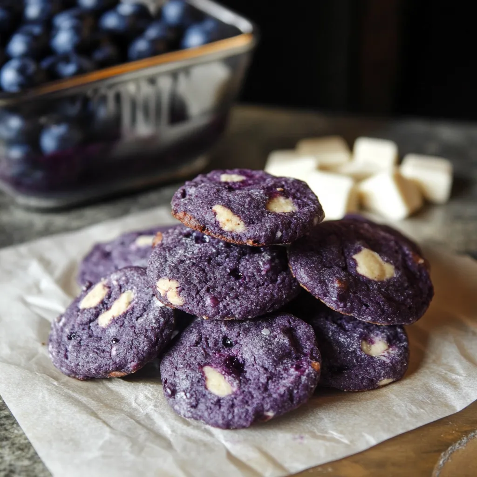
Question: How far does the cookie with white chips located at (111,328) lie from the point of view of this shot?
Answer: The depth of the cookie with white chips located at (111,328) is 357 mm.

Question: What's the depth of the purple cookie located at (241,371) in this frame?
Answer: The depth of the purple cookie located at (241,371) is 340 mm.

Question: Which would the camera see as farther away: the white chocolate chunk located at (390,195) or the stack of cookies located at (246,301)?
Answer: Of the white chocolate chunk located at (390,195) and the stack of cookies located at (246,301), the one with the larger depth is the white chocolate chunk.

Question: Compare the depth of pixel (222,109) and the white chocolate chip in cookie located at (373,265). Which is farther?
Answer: Between pixel (222,109) and the white chocolate chip in cookie located at (373,265), the greater distance from the camera belongs to pixel (222,109).

